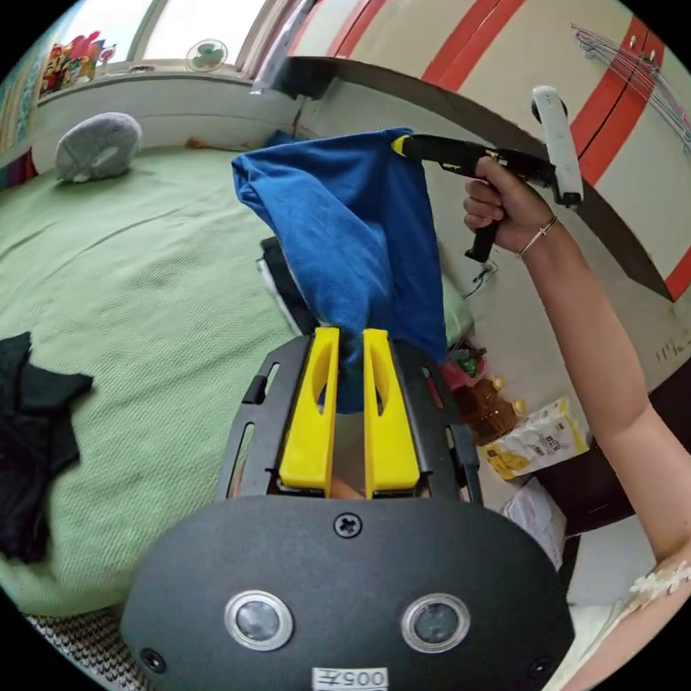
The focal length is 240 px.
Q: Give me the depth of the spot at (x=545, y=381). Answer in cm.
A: I'd estimate 110.3 centimeters.
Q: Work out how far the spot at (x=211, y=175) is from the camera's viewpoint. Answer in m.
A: Depth: 0.928 meters.
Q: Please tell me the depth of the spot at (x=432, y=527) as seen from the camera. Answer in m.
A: About 0.046 meters.
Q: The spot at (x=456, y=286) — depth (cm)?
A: Roughly 127.9 centimeters from the viewpoint.
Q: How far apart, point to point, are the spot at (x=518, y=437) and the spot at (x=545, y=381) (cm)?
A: Best guess: 37.8 centimeters.
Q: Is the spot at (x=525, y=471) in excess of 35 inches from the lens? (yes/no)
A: Yes.
